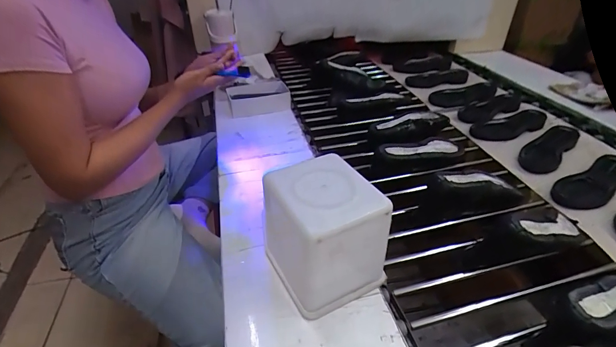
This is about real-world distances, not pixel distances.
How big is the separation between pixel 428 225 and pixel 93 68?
27.63 inches

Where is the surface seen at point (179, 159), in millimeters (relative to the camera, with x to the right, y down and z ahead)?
(-380, -42, 1001)

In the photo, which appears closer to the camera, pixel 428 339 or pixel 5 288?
pixel 428 339

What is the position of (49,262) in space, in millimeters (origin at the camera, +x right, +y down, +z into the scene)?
(-1162, 402, 1517)

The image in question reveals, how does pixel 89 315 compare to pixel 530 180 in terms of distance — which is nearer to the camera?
pixel 530 180

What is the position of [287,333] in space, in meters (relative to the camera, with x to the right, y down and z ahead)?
(-0.028, 0.217, 0.459)

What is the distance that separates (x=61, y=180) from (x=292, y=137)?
520 millimetres

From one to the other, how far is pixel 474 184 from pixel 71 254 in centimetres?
83.6

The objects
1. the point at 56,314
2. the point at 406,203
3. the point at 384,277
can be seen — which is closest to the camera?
the point at 384,277

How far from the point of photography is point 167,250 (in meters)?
0.746

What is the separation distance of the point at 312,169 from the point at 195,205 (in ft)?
1.637

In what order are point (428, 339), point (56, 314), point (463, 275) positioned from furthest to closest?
point (56, 314) > point (428, 339) > point (463, 275)

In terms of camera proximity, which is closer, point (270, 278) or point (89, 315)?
point (270, 278)

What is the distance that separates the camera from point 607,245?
0.628 meters

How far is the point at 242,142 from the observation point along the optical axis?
910 mm

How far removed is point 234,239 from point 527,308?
605 mm

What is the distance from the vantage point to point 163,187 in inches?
32.42

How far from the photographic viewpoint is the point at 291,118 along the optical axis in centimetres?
98.6

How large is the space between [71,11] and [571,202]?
3.381 feet

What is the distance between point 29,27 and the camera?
1.545 ft

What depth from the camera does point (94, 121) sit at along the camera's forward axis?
624 millimetres

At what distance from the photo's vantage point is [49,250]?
152.4 centimetres

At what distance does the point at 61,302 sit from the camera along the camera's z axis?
144.0cm
